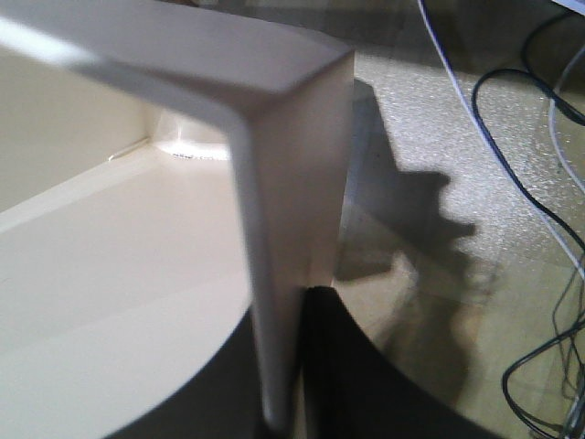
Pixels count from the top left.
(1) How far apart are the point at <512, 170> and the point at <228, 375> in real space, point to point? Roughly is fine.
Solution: 29 inches
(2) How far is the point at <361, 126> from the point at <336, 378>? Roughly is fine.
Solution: 28 inches
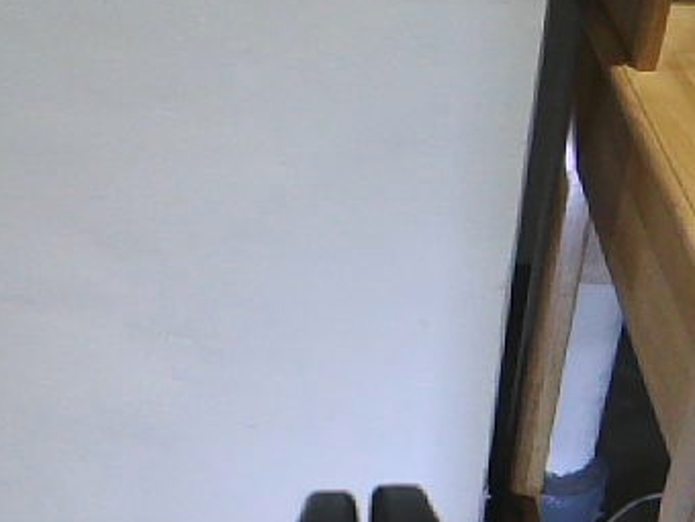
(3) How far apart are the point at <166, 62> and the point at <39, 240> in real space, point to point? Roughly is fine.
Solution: 7 inches
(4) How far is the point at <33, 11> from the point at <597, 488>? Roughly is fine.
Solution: 38 inches
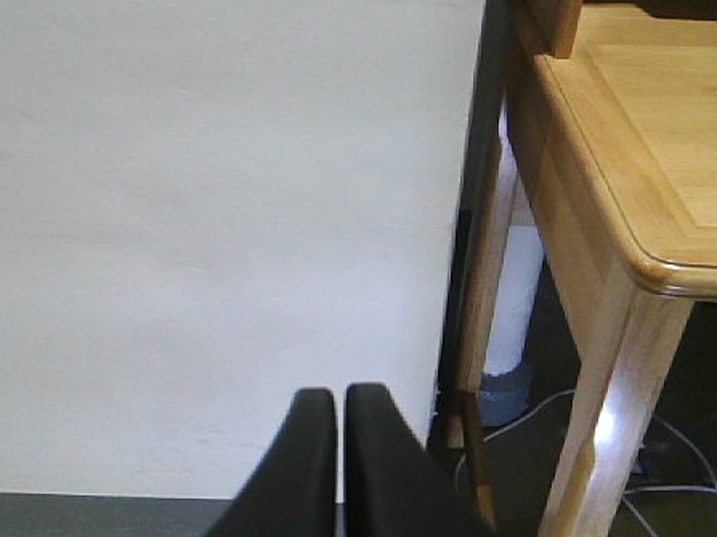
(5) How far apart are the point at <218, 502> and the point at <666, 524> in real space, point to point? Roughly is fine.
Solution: 26 inches
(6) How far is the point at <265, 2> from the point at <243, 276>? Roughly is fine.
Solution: 12 inches
